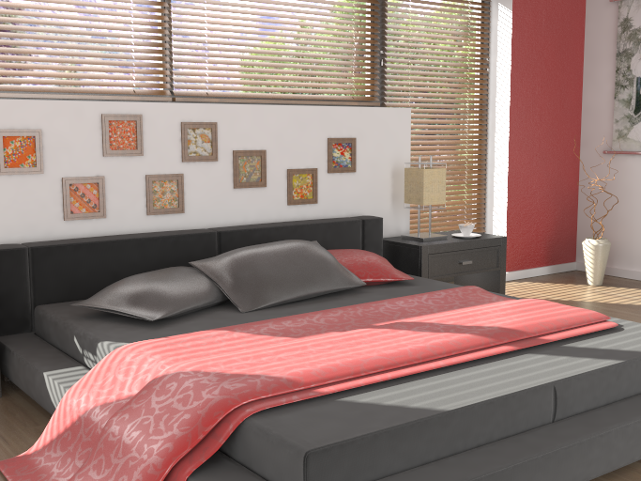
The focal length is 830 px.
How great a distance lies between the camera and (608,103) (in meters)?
6.00

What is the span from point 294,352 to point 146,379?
0.47 m

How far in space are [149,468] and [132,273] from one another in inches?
73.0

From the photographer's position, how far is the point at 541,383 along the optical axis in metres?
2.50

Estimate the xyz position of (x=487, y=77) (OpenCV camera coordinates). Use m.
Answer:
(1.17, -1.14, 5.82)

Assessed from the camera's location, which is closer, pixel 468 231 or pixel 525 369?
pixel 525 369

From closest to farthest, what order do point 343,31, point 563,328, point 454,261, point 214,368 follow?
point 214,368
point 563,328
point 454,261
point 343,31

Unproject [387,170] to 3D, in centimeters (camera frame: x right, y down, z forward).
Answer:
(40, -42, 502)

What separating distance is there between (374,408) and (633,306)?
3237mm

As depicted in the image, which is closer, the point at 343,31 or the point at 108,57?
the point at 108,57

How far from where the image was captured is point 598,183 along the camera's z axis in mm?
6124

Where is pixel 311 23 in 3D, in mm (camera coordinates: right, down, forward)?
(-55, -1287, 4940)

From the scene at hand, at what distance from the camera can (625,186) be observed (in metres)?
5.94

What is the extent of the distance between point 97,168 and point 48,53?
623 millimetres

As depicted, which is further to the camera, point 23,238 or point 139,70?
point 139,70

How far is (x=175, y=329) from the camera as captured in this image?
3.22 metres

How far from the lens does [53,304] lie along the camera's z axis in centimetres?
369

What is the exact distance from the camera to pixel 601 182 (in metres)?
6.10

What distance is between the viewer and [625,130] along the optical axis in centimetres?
588

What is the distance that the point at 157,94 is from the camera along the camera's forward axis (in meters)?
4.40

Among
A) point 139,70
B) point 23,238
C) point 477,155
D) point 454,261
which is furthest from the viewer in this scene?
point 477,155

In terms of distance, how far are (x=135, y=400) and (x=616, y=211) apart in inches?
177

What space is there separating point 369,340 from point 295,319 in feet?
1.50
